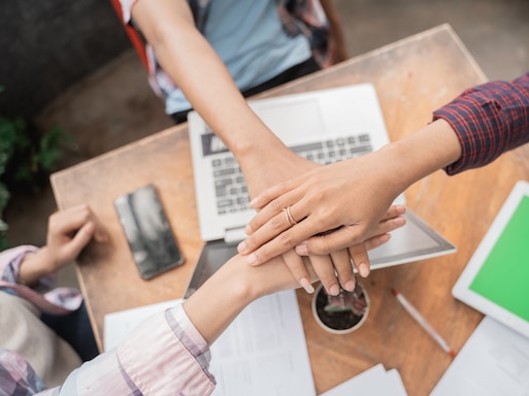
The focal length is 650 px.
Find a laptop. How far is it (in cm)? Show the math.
Pixel: (312, 141)
Opposite edges: (195, 178), (389, 139)
Apparent span = √((389 - 195)² + (178 - 139)²) = 198 px
Real span ≈ 32.3 cm
Depth = focal length · real span / apparent span = 650 · 32.3 / 198 = 106.0 cm
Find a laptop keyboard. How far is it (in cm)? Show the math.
Pixel: (309, 152)
Opposite edges: (215, 187), (369, 137)
Apparent span = √((369 - 215)² + (187 - 137)²) = 162 px
Real span ≈ 26.3 cm
Depth = focal length · real span / apparent span = 650 · 26.3 / 162 = 105.5 cm
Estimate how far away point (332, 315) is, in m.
0.993
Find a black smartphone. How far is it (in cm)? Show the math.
Pixel: (147, 232)
Opposite edges: (133, 191), (163, 271)
Apparent span = √((163 - 133)² + (271 - 191)²) = 85 px
Real span ≈ 13.8 cm
Depth = focal length · real span / apparent span = 650 · 13.8 / 85 = 105.5 cm
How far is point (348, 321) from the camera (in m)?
0.991
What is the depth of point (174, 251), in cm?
103.1
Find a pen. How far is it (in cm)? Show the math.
Pixel: (423, 323)
Opposite edges: (392, 289), (454, 357)
Apparent span = √((454 - 392)² + (357 - 289)²) = 92 px
Real span ≈ 13.9 cm
Depth = focal length · real span / apparent span = 650 · 13.9 / 92 = 98.2 cm
